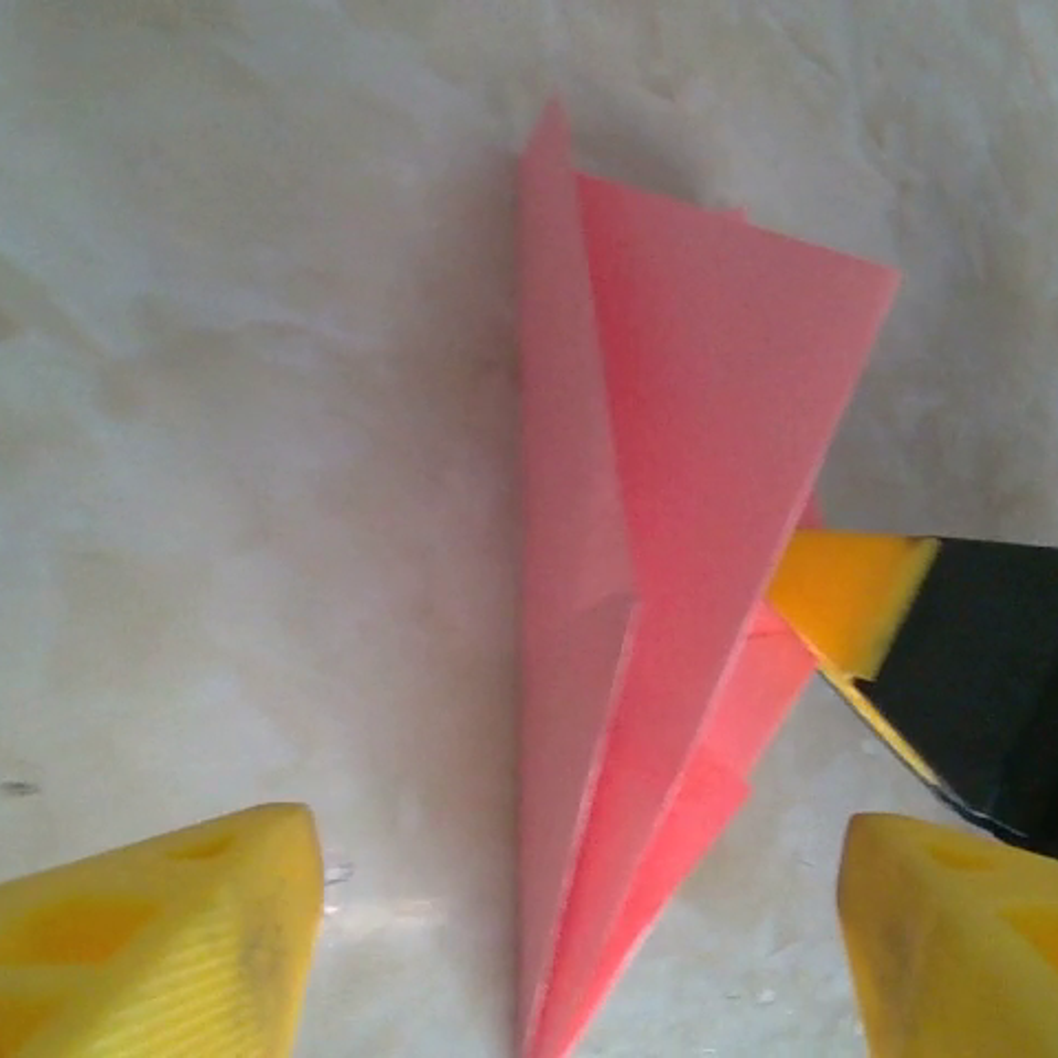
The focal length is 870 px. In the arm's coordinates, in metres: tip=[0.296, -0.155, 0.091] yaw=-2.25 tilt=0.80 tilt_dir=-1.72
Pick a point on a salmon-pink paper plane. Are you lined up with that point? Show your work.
Salmon-pink paper plane: pixel (693, 342)
Spot straight below the gripper: (286, 702)
Gap right in the image ≈ 0.058 m
Gap up in the image ≈ 0.064 m
Image right, in the arm's axes = (cos(yaw), sin(yaw)) = (cos(-2.25), sin(-2.25)) = (-0.628, -0.778)
Image up, in the arm's axes = (-sin(yaw), cos(yaw)) = (0.778, -0.628)
Move = gap right × image right + gap up × image up = 0.058 × (-0.628, -0.778) + 0.064 × (0.778, -0.628) = (0.013, -0.085) m
Goal = tip + move = (0.296, -0.155) + (0.013, -0.085) = (0.309, -0.240) m
Length of the move = √(0.013² + (-0.085)²) = 0.086 m
Lined up (within 0.02 m)? 0.086 ≥ 0.02, so no
